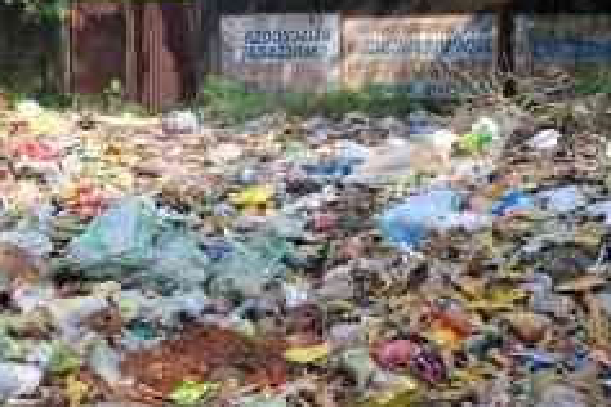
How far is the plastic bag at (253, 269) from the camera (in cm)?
514.8
